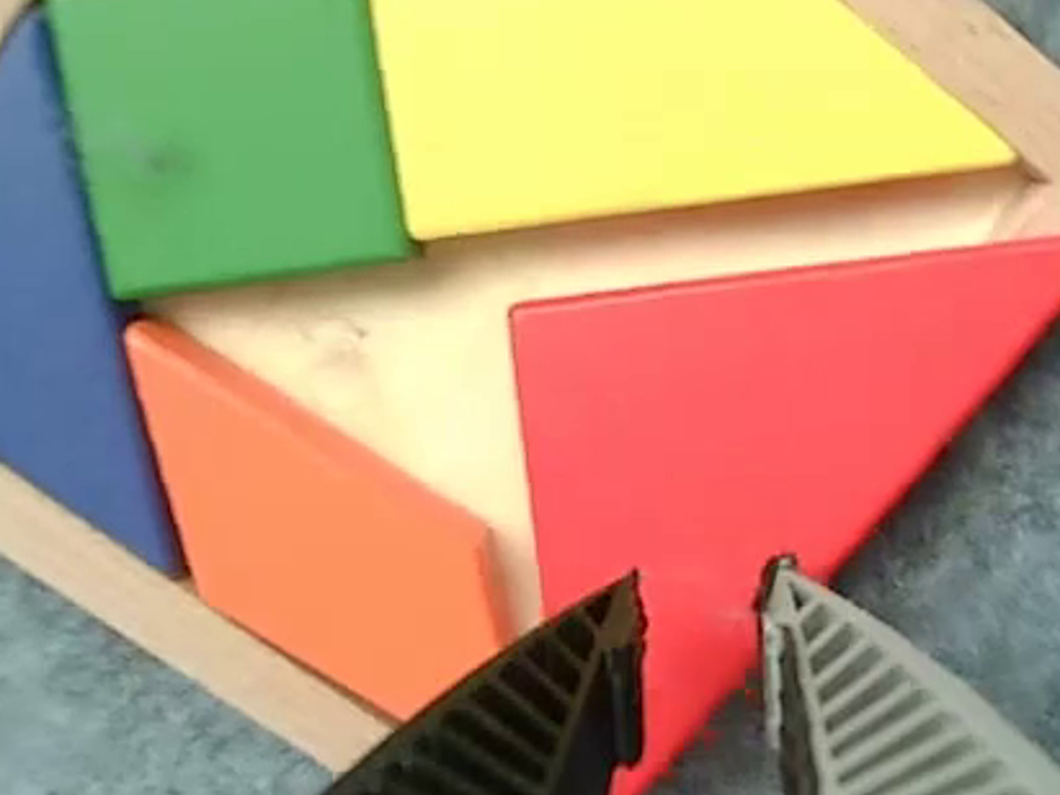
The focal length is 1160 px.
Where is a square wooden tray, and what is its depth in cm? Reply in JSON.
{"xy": [1053, 117], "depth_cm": 12.7}
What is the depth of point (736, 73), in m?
0.13
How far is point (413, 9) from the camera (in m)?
0.12
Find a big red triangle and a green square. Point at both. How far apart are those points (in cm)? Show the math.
Big red triangle: pixel (731, 403), depth ≈ 13.1 cm
Green square: pixel (217, 109), depth ≈ 12.7 cm
Difference in the image plane ≈ 6.4 cm
Depth difference = 13.1 - 12.7 = 0.4 cm
Distance = √(difference in the image plane² + depth difference²) = √(6.4² + 0.4²) = 6.4 cm
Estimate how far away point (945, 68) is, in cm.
12.5
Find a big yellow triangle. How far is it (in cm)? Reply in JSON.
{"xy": [630, 40], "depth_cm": 12.5}
